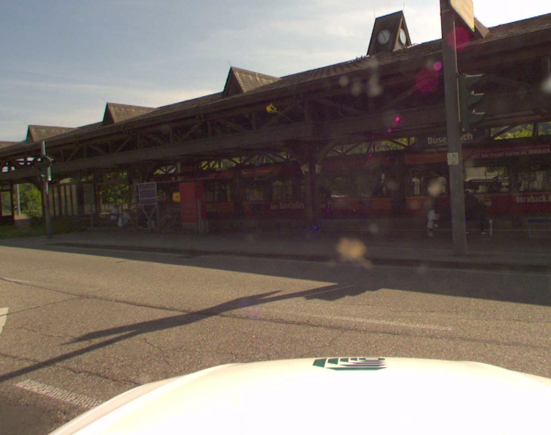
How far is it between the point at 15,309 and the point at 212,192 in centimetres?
2715

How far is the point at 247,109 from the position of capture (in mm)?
19663

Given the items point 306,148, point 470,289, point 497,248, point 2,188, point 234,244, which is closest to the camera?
point 470,289

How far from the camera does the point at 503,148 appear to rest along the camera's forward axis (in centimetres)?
1773

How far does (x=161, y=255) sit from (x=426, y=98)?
43.0ft

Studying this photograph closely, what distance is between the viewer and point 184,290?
25.2 feet

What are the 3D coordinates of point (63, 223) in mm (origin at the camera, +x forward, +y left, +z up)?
(22356, 9602, -224)

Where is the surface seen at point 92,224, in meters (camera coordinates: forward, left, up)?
(21.45, 8.00, -0.26)

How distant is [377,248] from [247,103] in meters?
7.91

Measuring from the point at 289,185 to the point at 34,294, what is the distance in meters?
19.7

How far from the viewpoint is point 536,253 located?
27.7 ft

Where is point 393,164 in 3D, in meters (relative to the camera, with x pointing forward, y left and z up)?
(21.26, -5.96, 2.62)

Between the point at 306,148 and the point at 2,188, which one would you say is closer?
the point at 306,148

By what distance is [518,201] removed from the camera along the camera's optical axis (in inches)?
689

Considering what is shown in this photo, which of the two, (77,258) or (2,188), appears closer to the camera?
(77,258)

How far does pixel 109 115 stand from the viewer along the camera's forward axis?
84.4 ft

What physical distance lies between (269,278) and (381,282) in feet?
6.90

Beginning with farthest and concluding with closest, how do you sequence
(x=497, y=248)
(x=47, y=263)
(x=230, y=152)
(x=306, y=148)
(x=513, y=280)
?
(x=230, y=152) > (x=306, y=148) > (x=47, y=263) > (x=497, y=248) > (x=513, y=280)

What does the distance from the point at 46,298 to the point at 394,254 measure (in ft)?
21.0

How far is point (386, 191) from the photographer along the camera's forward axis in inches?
849

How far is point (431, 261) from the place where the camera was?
27.2 feet

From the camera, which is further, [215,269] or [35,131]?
[35,131]

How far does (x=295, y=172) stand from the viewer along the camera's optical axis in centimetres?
2540
